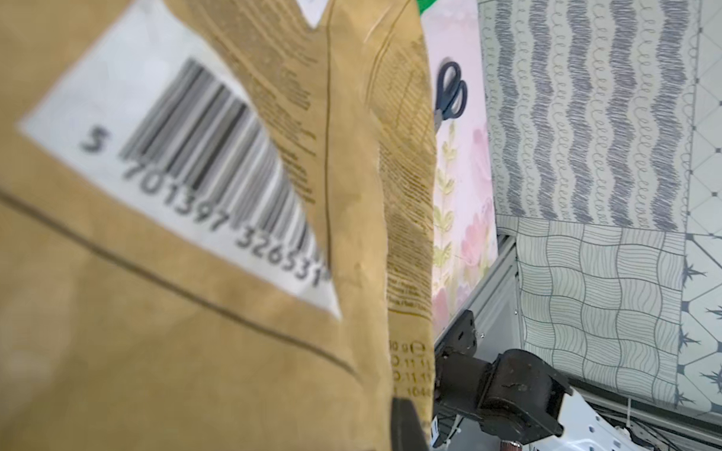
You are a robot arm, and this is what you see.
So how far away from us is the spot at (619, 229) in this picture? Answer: 61.5 centimeters
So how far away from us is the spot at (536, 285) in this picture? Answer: 75.3 centimeters
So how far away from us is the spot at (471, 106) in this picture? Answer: 56.4 centimeters
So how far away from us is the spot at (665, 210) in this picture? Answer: 56.2 centimeters
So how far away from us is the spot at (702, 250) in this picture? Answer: 55.2 centimeters
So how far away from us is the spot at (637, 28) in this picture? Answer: 50.1 centimeters
